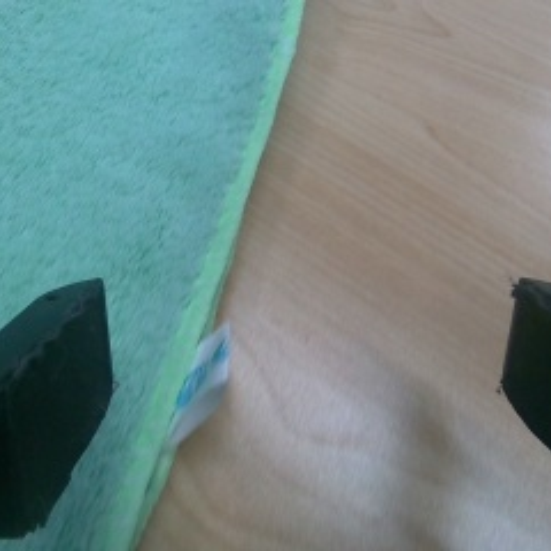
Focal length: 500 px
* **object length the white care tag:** 3.2 cm.
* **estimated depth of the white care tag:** 12.2 cm.
